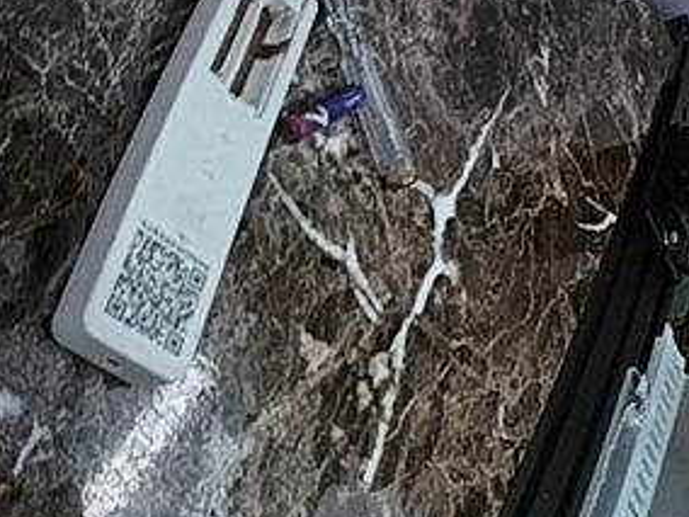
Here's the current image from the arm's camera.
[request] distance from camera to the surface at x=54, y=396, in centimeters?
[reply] Estimated at 20.9cm.
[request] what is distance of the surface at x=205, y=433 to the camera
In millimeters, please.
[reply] About 243mm from the camera.
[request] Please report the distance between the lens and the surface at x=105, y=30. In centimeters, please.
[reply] It's about 24.2cm away.
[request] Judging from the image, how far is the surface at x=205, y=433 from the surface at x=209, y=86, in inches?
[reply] Approximately 4.1in.
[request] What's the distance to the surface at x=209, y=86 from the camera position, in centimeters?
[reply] Depth: 24.3cm.
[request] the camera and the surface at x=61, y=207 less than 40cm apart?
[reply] yes
